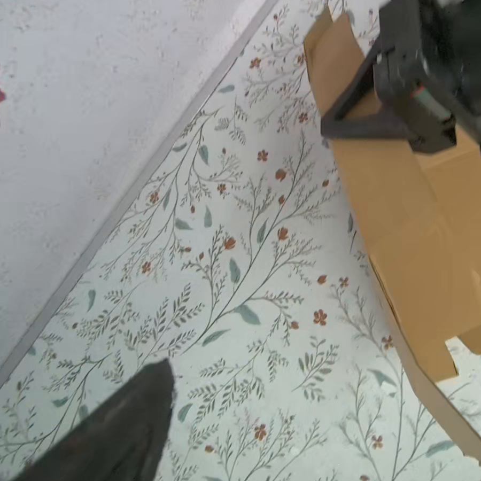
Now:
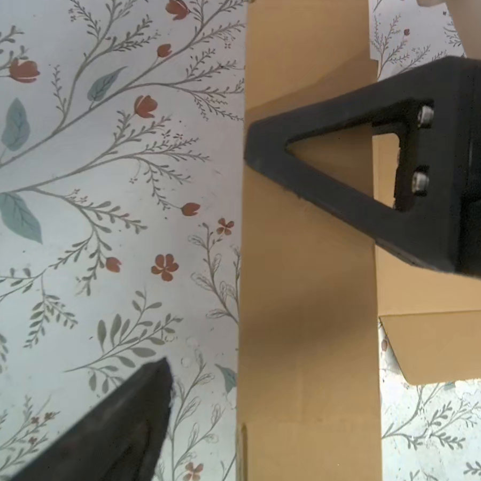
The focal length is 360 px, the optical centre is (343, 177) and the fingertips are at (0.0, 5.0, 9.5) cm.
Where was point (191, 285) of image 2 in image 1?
[337, 323]
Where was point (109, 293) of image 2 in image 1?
[298, 341]
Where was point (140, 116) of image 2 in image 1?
[282, 239]
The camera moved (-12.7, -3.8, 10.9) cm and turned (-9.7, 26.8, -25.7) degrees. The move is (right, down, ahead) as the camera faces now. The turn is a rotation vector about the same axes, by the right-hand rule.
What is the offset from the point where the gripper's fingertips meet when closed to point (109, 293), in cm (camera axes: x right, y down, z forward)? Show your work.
Same point in image 1: (298, 341)
Lens distortion: small, but non-square pixels can throw off triangulation
Depth by eye ≈ 22.6 cm
Right of the camera ≈ -14.6 cm
Down from the camera ≈ 6.8 cm
Offset = (right, down, depth) - fingertips = (-14.6, 6.8, 22.6) - (0.0, 5.0, 9.5) = (-14.6, 1.8, 13.1) cm
Between the fingers? no
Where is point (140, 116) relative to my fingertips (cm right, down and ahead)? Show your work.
Same point in image 1: (282, 239)
Lens distortion: small
Without the rotation = (282, 239) rotated by (9.7, -26.8, 25.7) degrees = (72, 102)
Shift in x = 72 - 140 = -68 px
Pixels from centre = 72 - 343 = -271 px
Depth = (focal length · move right - pixels from centre · move ahead) / shift = (360 · (-12.7) - (-271) · 10.9) / (-68) = (-4572 - (-2953.9)) / (-68) = -1618.1 / (-68) = 23.8 cm
Right of the camera ≈ -13.4 cm
Down from the camera ≈ -3.8 cm
Offset = (right, down, depth) - fingertips = (-13.4, -3.8, 23.8) - (0.0, 5.0, 9.5) = (-13.4, -8.8, 14.3) cm
Between the fingers? no
